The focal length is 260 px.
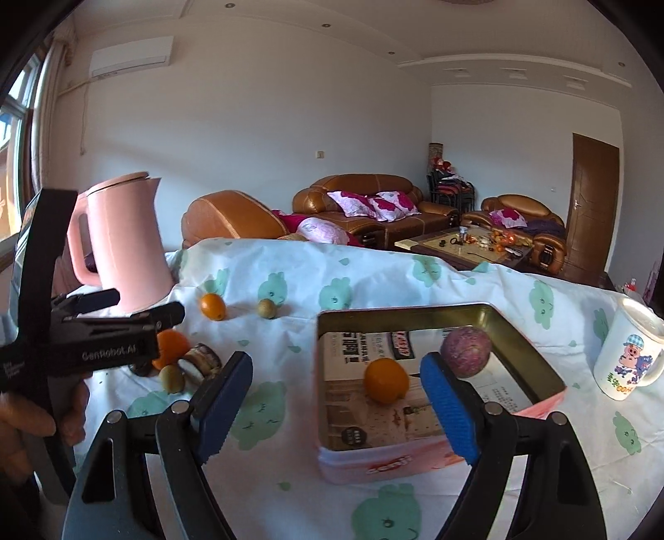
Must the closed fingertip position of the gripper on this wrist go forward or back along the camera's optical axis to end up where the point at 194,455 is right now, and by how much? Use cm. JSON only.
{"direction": "back", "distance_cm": 7.5}

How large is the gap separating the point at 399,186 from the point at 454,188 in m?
0.979

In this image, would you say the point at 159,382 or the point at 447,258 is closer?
the point at 159,382

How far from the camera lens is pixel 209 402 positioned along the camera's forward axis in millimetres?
73

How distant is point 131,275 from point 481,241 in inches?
82.41

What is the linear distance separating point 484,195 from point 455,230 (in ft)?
7.474

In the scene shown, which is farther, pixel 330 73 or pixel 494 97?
pixel 494 97

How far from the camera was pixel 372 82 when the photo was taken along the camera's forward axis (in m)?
2.708

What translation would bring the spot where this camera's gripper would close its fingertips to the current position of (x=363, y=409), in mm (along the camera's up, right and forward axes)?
(-64, 22, 63)

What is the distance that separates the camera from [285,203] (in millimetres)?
2644

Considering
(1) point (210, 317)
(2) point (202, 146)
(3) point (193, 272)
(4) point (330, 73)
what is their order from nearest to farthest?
(1) point (210, 317), (3) point (193, 272), (2) point (202, 146), (4) point (330, 73)

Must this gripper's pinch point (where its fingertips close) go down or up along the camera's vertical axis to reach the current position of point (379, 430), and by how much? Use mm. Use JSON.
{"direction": "down", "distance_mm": 74}

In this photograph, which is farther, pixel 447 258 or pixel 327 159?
pixel 327 159

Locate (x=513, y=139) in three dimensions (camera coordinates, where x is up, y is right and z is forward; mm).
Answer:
(2342, 2859, 2823)

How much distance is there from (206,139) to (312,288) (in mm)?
2329

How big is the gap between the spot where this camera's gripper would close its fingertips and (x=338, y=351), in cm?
12.6

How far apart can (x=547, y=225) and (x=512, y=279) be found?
346.7cm

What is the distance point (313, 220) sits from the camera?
1.454m

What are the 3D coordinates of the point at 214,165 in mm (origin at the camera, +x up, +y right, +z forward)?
(1129, -1125, 1997)

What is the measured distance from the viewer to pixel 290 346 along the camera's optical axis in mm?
262

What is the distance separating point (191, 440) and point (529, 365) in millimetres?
261

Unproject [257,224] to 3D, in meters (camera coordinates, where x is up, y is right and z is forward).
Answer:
(0.301, -0.382, 1.190)

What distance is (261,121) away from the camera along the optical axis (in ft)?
6.914

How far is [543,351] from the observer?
0.755 feet

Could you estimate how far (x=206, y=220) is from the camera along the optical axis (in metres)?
1.313

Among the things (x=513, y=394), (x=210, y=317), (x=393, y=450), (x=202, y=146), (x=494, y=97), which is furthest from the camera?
(x=494, y=97)

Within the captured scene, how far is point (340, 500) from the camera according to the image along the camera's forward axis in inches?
4.73
